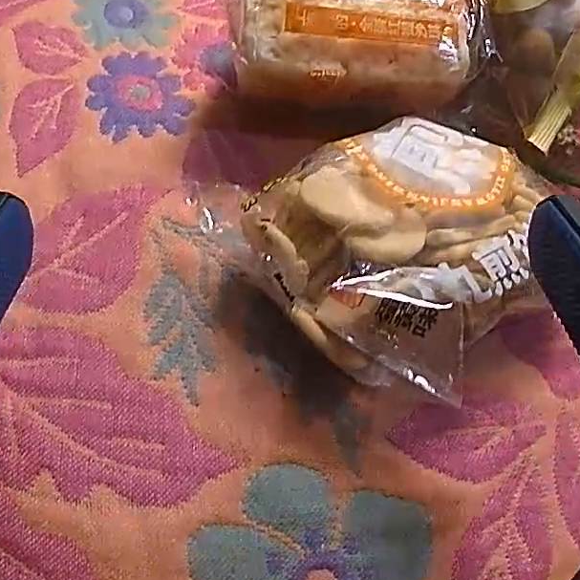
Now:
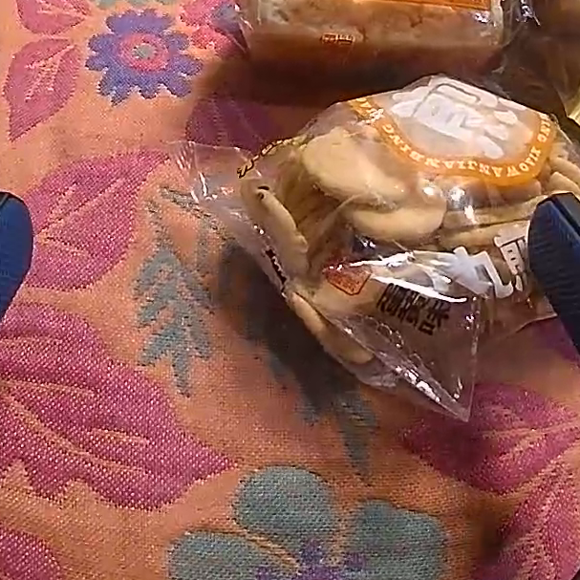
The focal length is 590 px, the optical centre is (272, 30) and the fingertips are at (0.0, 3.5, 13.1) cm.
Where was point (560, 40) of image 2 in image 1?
[520, 73]
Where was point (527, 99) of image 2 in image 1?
[490, 132]
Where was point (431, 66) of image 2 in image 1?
[404, 105]
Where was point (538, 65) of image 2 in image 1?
[500, 94]
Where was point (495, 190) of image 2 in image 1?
[469, 213]
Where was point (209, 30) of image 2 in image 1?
[199, 72]
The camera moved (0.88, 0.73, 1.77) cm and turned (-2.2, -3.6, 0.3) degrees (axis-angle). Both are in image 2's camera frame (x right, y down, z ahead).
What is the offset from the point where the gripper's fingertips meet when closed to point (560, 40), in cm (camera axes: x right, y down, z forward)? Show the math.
Same point in image 1: (520, 73)
Lens distortion: too large to triangulate
Estimated depth ~ 15.7 cm
Right of the camera ~ 8.4 cm
Down from the camera ~ 0.3 cm
From the fingertips = (right, down, depth) - fingertips = (8.4, 0.3, 15.7) - (0.0, 3.5, 13.1) = (8.4, -3.2, 2.6) cm
Would the fingertips close on that exact spot? no
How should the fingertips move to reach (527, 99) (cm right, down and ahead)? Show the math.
Same point in image 1: (490, 132)
Lens distortion: too large to triangulate
Estimated depth ~ 16.2 cm
Right of the camera ~ 7.5 cm
Down from the camera ~ 2.0 cm
From the fingertips = (right, down, depth) - fingertips = (7.5, 2.0, 16.2) - (0.0, 3.5, 13.1) = (7.5, -1.5, 3.1) cm
Would the fingertips close on that exact spot? no
